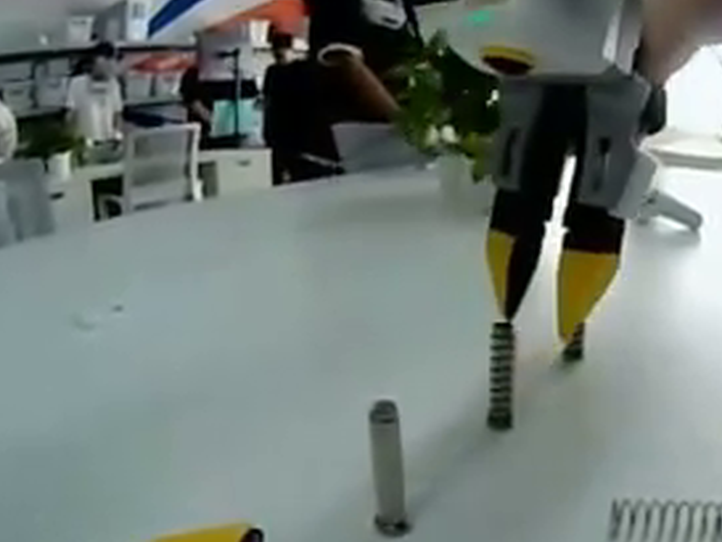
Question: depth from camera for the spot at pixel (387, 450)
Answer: ~20.0 cm.

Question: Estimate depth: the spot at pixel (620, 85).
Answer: ~22.8 cm.

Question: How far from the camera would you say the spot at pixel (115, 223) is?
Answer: ~104.2 cm.

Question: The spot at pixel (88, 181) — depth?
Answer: ~273.5 cm.

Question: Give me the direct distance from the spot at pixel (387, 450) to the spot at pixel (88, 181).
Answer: ~299.3 cm.

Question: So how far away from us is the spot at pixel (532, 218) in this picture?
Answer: ~27.6 cm.

